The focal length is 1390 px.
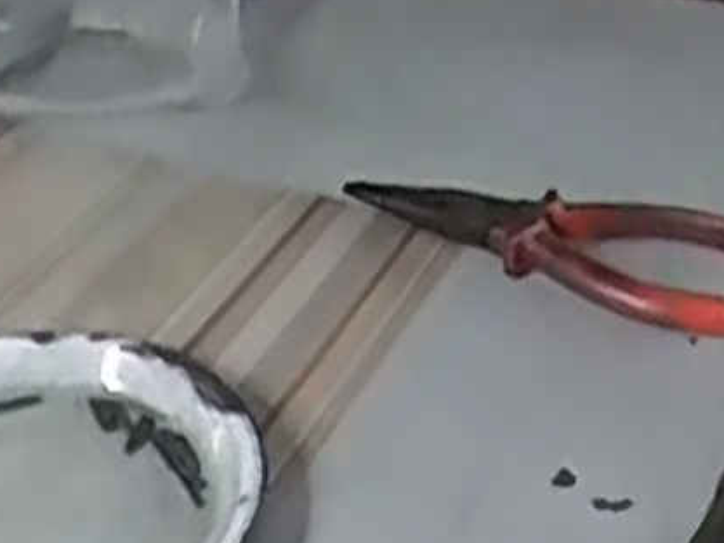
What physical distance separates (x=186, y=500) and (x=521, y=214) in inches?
6.18

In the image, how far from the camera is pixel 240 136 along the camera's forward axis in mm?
563

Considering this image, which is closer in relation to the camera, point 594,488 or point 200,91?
point 594,488

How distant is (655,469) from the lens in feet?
1.294

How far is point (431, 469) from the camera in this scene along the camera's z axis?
0.397 m

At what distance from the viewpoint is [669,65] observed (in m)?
0.650

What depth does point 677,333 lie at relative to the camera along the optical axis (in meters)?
0.438

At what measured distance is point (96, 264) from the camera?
484 millimetres

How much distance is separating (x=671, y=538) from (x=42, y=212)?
269 millimetres

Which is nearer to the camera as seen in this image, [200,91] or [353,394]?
[353,394]

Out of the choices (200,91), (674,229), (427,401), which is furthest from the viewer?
(200,91)

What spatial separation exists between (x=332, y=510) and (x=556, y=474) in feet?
0.214

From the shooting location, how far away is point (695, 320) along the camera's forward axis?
1.433 feet

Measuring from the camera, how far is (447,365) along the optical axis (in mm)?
431

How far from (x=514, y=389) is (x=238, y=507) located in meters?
0.096

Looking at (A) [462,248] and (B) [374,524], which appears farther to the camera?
(A) [462,248]

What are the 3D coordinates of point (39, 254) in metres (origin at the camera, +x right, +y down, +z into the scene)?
(-0.114, -0.006, 0.495)

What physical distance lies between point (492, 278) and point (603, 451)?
87 millimetres

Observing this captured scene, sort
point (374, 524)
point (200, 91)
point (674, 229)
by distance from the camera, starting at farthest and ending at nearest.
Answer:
point (200, 91)
point (674, 229)
point (374, 524)

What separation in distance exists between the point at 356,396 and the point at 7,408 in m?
0.107

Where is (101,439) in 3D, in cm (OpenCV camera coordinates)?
(-7.7, 5.0, 41.4)

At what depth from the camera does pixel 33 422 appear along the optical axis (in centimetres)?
42.2

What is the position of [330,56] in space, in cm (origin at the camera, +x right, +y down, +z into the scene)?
(-1.4, -9.5, 61.8)
